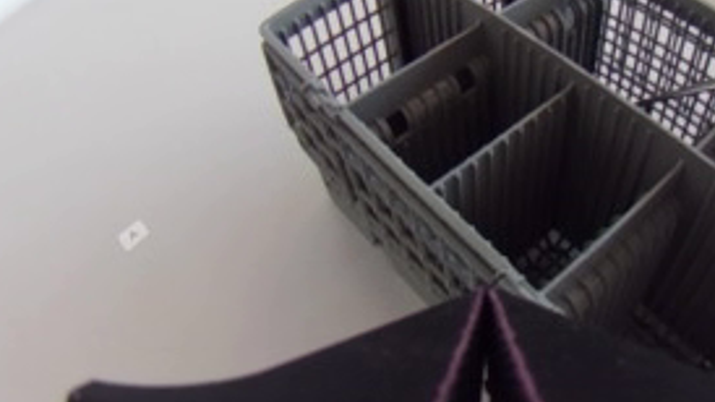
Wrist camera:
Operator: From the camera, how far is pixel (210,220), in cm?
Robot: 34.0 cm
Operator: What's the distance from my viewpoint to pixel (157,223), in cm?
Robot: 34.6 cm
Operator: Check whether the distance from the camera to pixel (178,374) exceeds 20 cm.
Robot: Yes
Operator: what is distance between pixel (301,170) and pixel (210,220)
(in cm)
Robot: 6.2 cm
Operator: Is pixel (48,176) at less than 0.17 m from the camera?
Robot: No
